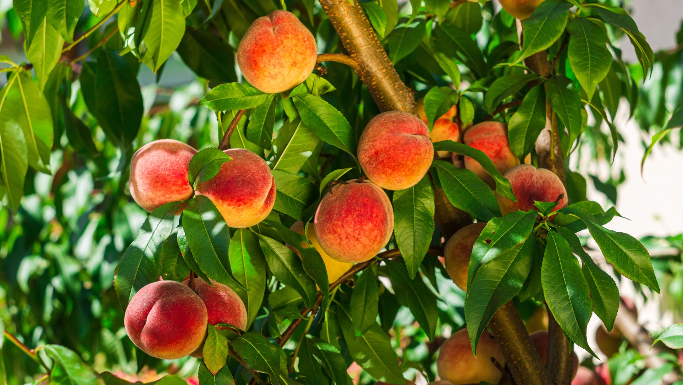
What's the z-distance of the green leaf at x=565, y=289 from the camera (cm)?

70 centimetres.

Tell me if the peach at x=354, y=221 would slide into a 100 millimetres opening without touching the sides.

Yes.

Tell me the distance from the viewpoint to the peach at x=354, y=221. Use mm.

757 millimetres.

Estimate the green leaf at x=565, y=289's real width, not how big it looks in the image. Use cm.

4 centimetres.

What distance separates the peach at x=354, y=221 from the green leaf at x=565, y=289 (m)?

0.19 metres.

